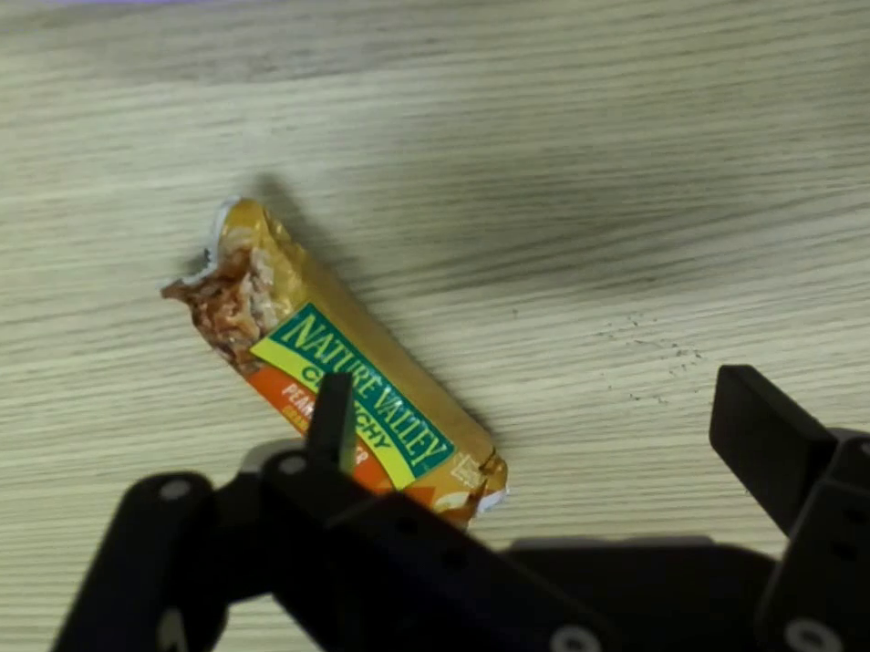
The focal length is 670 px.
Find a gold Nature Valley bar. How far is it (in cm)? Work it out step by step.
Location: (390, 401)
Opposite edges: (209, 246), (476, 513)
Size in pixels = sqrt((476 - 209)^2 + (513 - 246)^2) = 378 px
Real size ≈ 12.5 cm
Distance = focal length * real size / size in pixels = 670 * 12.5 / 378 = 22.2 cm
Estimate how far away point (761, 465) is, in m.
0.141
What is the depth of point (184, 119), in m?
0.200
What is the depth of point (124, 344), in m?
0.233
